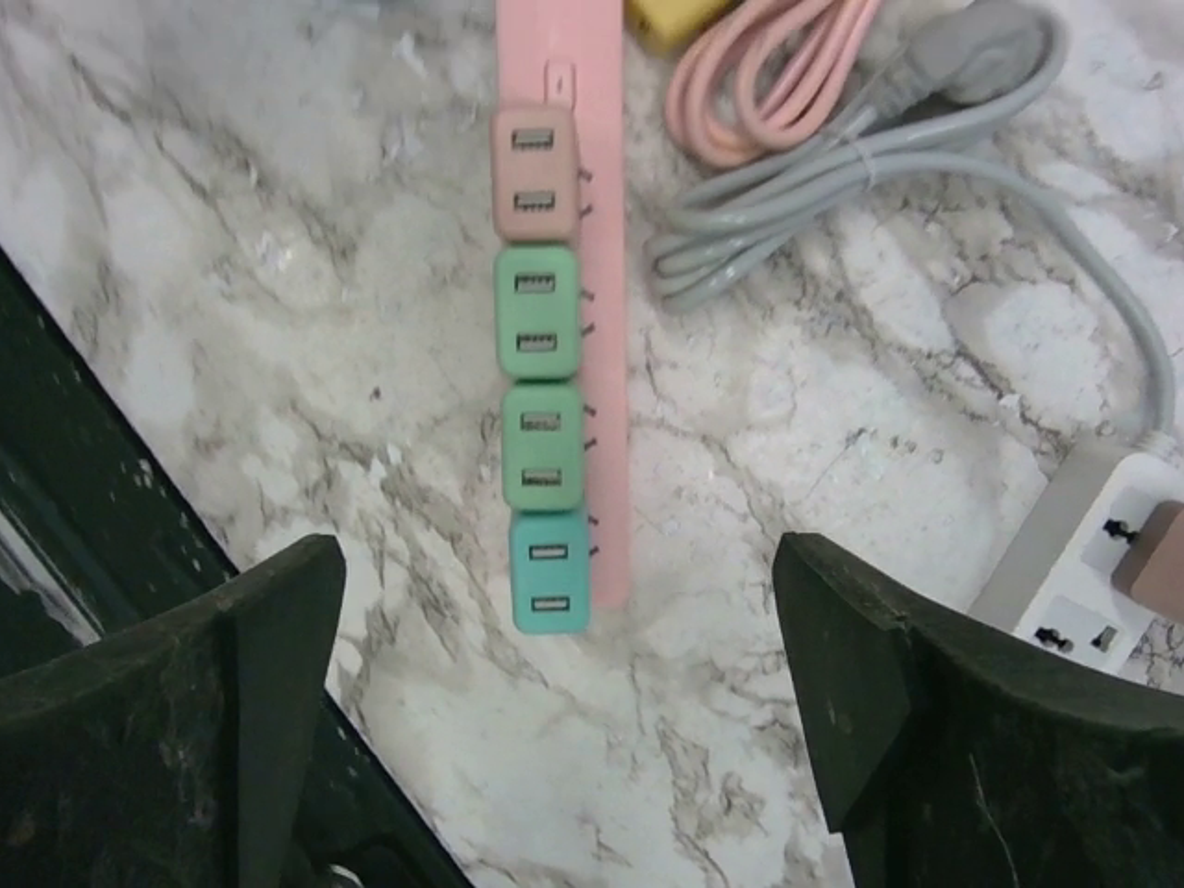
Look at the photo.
A graduated filter darkens the photo progressively toward its bottom edge. Which of the pink power strip or the teal plug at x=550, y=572 gets darkened more?
=> the teal plug
Reading the image line by line, starting at the top like a page of text, which of the teal plug or the pink power strip comes earlier?
=> the pink power strip
